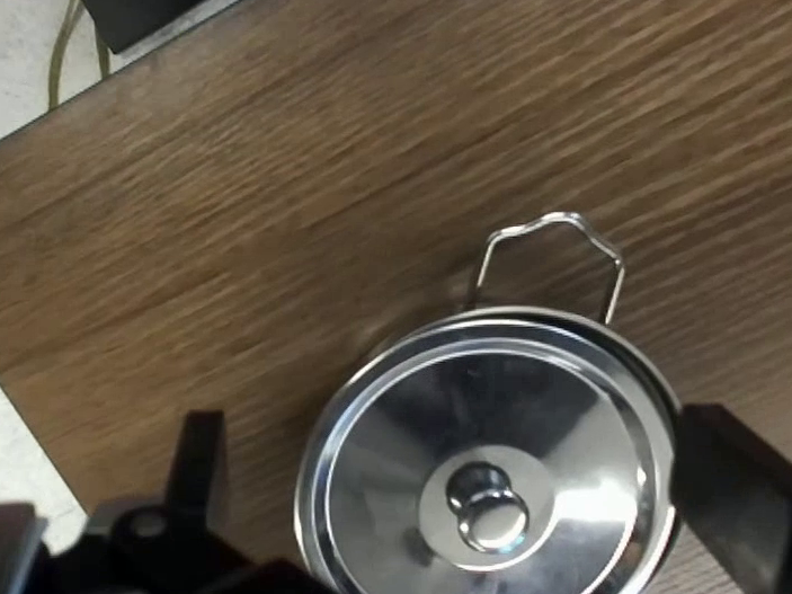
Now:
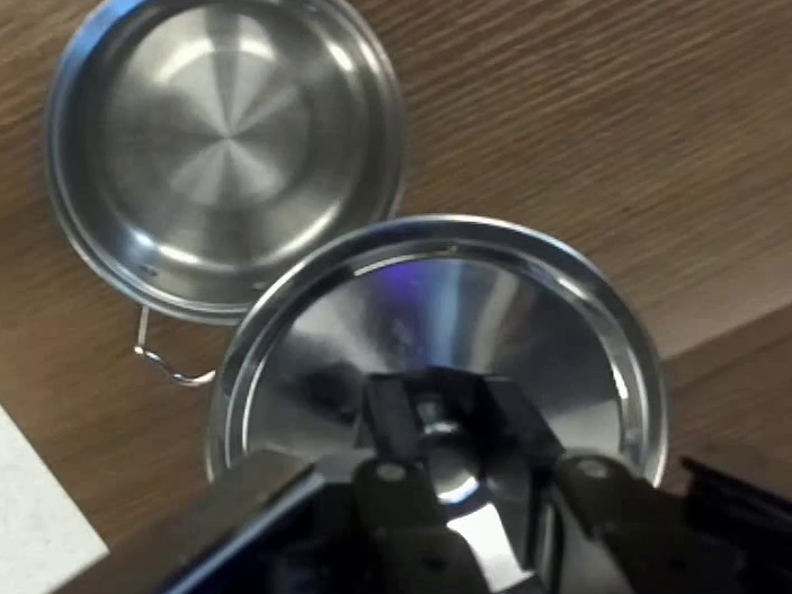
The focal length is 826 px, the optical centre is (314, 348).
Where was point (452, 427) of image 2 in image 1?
moved
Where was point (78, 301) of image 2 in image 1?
out of view
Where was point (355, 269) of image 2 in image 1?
out of view
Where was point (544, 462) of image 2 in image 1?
on the gripper
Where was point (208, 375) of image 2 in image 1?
out of view
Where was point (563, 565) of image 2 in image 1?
on the gripper
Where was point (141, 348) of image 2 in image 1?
out of view
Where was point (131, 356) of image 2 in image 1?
out of view
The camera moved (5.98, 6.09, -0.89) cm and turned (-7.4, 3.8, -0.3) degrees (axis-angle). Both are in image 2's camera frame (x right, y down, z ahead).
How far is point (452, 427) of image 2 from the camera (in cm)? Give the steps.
Match in image 1: it moved, so can't triangulate
Depth by eye ≈ 16.2 cm
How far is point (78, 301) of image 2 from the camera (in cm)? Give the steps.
Match in image 1: out of view, so can't triangulate
Depth by eye ≈ 27.6 cm
